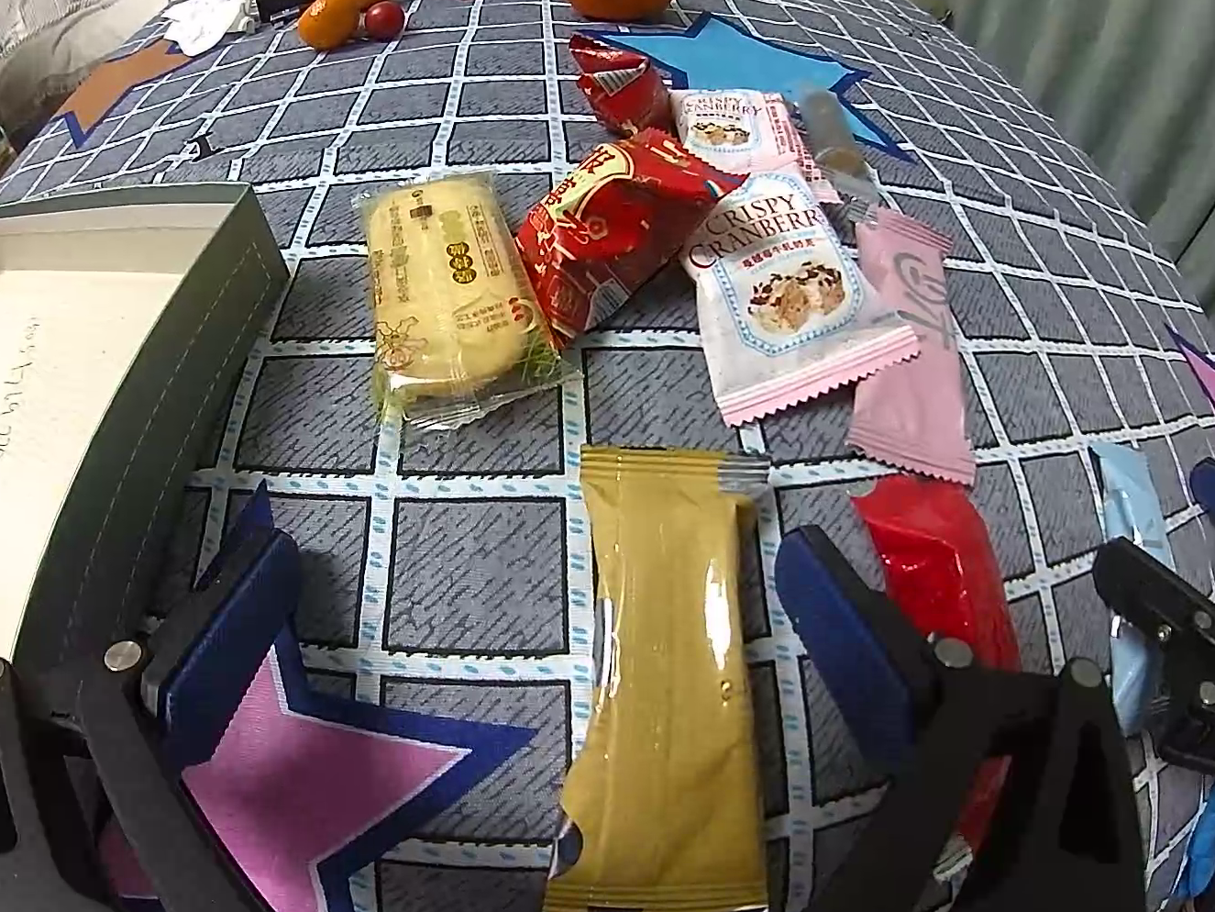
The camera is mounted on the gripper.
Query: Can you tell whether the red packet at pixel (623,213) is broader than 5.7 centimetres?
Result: no
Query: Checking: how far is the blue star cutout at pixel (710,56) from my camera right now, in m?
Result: 0.254 metres
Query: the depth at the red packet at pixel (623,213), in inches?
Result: 5.1 inches
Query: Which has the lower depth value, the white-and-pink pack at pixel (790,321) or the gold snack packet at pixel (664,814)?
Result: the gold snack packet
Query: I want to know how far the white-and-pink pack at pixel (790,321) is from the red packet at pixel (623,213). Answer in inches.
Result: 2.0 inches
